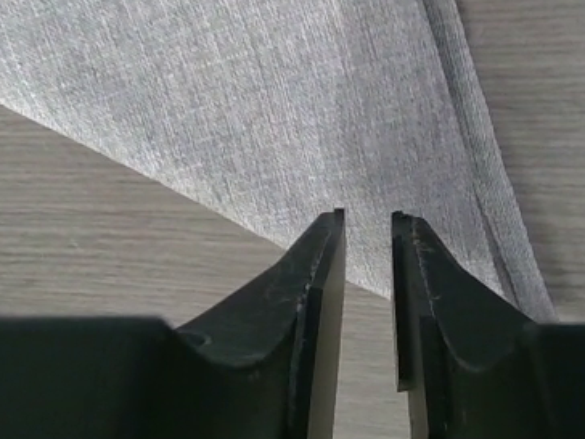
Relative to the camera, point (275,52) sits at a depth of 6.7 inches.
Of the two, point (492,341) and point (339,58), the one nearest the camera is point (492,341).
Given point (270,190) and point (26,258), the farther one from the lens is point (26,258).
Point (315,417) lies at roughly 3.7 inches from the camera.
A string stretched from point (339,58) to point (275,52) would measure 0.7 inches.
